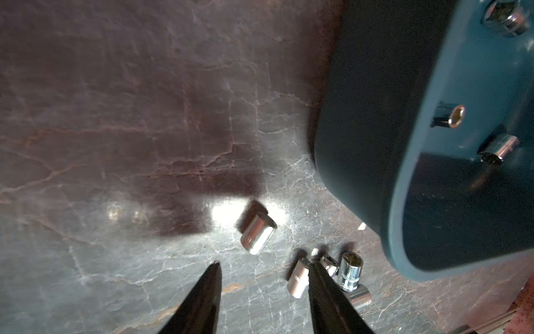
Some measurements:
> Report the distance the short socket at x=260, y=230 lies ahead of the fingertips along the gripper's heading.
0.019 m or so.
